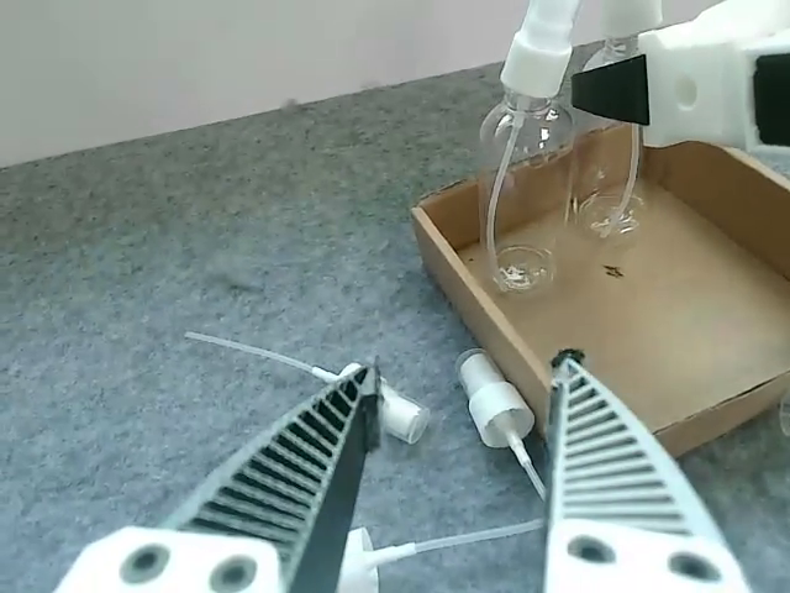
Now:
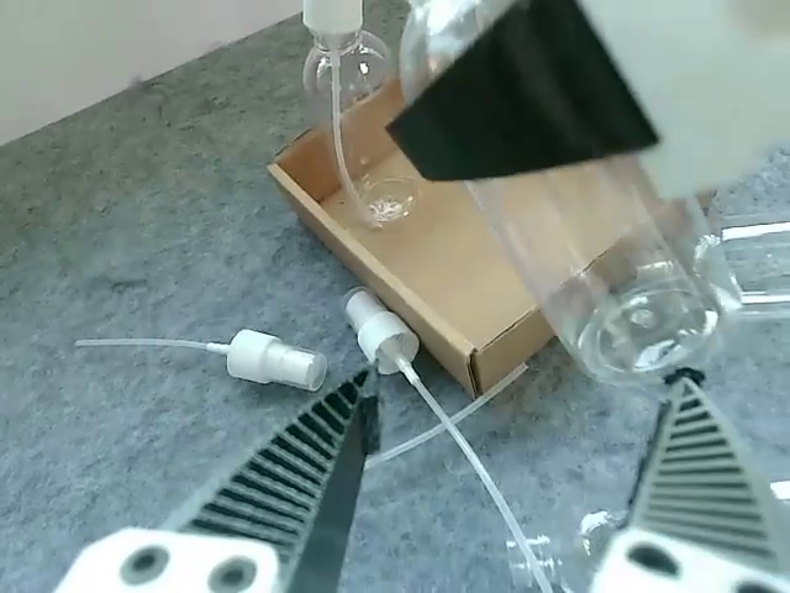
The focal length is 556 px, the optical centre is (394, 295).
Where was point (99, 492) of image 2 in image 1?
[172, 488]
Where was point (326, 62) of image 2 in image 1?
[509, 120]
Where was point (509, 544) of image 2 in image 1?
out of view
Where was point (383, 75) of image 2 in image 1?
[561, 146]
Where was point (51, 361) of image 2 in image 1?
[156, 345]
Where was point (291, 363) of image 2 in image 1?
[396, 410]
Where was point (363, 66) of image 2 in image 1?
[544, 132]
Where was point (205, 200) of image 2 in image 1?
[333, 226]
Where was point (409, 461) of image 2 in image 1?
[499, 548]
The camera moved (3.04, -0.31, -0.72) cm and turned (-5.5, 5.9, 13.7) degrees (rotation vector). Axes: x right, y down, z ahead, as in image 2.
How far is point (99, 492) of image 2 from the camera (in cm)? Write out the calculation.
Same point in image 1: (172, 488)
Lens distortion: small
Corrected for the turn = (172, 488) rotated by (5.5, -5.9, -13.7) degrees = (159, 491)
Parallax in x = 159 - 99 = 60 px
Pixels from centre = 159 - 394 = -235 px
Depth = (focal length × move right - pixels from centre × move ahead) / parallax = (556 × 3.04 - (-235) × (-0.72)) / 60 = (1690.24 - 169.2) / 60 = 1521.04 / 60 = 25.4 cm
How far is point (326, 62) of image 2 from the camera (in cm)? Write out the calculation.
Same point in image 1: (509, 120)
Lens distortion: small
Corrected for the turn = (509, 120) rotated by (5.5, -5.9, -13.7) degrees = (402, 46)
Parallax in x = 402 - 326 = 76 px
Pixels from centre = 402 - 394 = 8 px
Depth = (focal length × move right - pixels from centre × move ahead) / parallax = (556 × 3.04 - 8 × (-0.72)) / 76 = (1690.24 - (-5.76)) / 76 = 1696 / 76 = 22.3 cm
